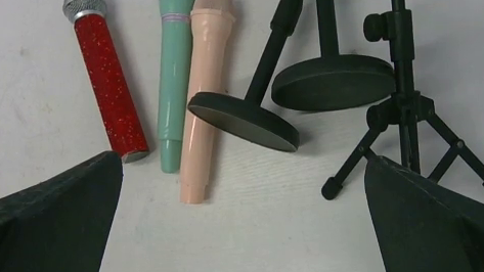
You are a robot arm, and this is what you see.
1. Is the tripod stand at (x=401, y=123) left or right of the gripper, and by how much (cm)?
right: 12.1 cm
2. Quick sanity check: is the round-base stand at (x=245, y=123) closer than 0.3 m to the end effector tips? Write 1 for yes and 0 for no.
1
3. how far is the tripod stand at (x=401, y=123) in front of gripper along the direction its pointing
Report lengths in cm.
approx. 11.3 cm
